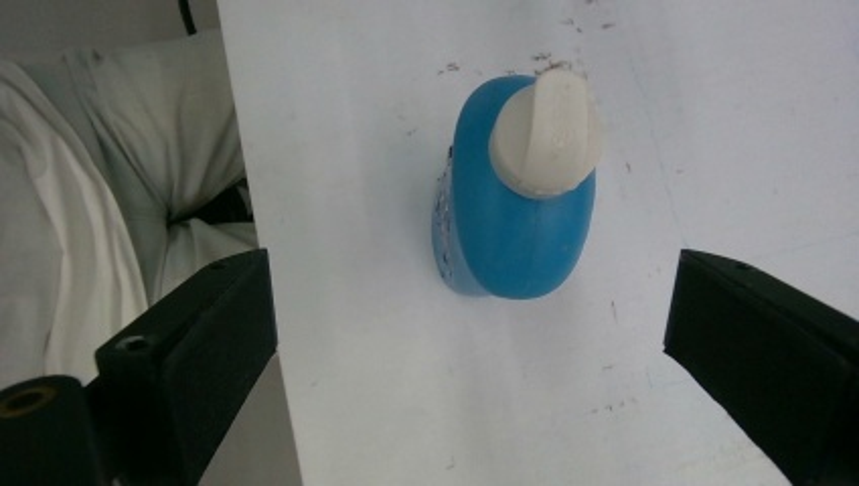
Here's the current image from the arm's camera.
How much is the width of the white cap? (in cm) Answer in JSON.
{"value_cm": 3.1}
